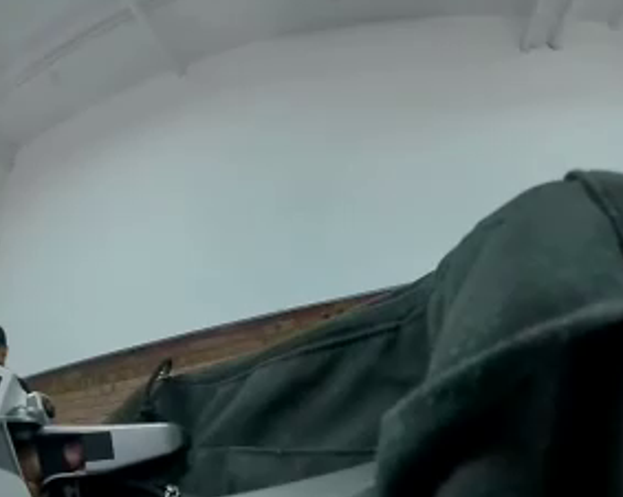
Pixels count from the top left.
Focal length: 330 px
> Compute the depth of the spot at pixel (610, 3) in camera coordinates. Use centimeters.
Its depth is about 137.9 centimeters.
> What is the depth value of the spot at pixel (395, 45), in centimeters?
It's about 181.2 centimeters away.
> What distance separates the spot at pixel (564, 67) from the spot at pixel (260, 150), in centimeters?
My estimate is 180.3 centimeters.
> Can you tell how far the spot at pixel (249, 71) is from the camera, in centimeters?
About 200.0 centimeters from the camera.
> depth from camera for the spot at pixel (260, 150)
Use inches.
Looks like 71.0 inches.
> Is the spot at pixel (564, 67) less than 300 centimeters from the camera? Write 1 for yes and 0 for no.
1
